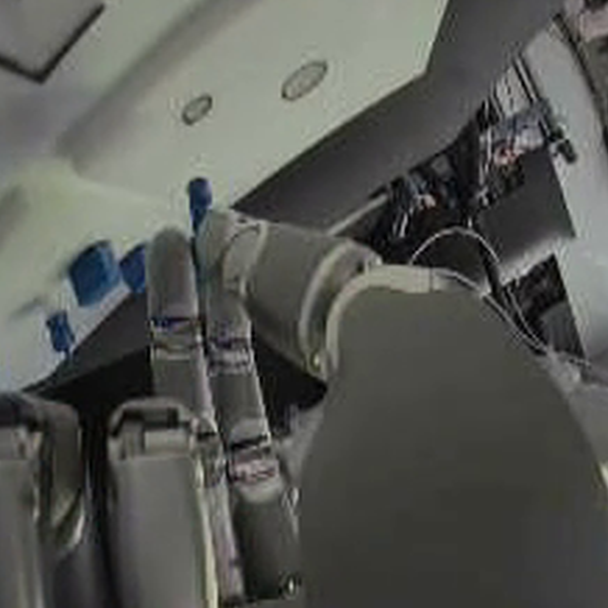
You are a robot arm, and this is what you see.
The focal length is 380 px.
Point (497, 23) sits 9 in from the camera.
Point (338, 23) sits 5 in from the camera.
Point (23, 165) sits 4 in from the camera.
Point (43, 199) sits 5 in from the camera.
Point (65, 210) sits 5 in from the camera.
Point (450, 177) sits 28 in from the camera.
